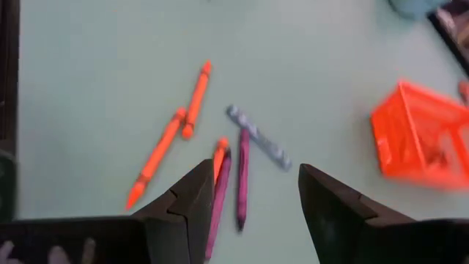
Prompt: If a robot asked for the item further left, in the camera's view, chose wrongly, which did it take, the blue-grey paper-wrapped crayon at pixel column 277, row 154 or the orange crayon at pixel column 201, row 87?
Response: the blue-grey paper-wrapped crayon

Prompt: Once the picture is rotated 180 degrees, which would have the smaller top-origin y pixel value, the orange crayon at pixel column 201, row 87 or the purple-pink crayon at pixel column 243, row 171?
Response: the purple-pink crayon

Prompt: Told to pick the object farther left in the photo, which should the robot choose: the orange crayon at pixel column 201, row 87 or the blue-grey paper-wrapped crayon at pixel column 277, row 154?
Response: the orange crayon

